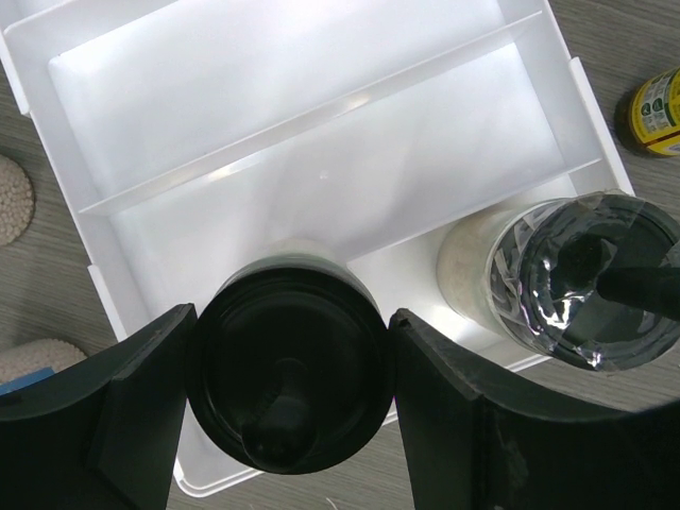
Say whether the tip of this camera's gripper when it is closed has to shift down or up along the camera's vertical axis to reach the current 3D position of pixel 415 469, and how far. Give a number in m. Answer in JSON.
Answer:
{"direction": "down", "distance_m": 0.032}

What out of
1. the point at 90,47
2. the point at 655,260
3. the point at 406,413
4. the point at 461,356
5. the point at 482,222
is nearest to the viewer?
the point at 461,356

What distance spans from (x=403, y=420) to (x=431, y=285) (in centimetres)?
15.3

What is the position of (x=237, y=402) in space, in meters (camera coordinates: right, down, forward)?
(-0.028, 0.040, 0.124)

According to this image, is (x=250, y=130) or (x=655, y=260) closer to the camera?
(x=655, y=260)

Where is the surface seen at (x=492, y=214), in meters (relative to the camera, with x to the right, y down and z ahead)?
(0.076, -0.020, 0.237)

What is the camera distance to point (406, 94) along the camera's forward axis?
270 mm

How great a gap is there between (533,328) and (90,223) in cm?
21.8

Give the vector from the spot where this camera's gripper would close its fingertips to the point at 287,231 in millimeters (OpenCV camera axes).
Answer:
(-14, -34, 119)

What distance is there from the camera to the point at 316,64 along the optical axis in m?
0.267

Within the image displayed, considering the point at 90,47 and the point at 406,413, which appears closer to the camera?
the point at 406,413

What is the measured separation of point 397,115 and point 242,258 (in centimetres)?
12.2

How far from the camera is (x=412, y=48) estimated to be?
0.269 metres

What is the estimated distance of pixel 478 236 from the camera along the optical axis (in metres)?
0.214

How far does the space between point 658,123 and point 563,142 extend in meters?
0.042

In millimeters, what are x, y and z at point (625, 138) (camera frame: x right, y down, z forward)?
(162, -66, 277)

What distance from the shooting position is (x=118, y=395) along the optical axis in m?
0.082

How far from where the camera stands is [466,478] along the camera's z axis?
80 millimetres

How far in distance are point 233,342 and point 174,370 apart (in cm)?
1.7

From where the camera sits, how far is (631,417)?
44 millimetres

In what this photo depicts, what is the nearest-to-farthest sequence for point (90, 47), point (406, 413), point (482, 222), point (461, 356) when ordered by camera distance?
point (461, 356)
point (406, 413)
point (482, 222)
point (90, 47)

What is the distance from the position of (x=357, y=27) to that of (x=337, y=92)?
40mm

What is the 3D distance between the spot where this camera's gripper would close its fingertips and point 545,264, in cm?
8.9

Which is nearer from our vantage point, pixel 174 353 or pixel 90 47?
pixel 174 353

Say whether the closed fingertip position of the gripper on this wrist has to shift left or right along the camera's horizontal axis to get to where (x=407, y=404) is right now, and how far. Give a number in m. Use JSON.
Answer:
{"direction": "right", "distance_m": 0.034}

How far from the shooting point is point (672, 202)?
28.0 centimetres

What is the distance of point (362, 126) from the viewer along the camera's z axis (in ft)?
0.882
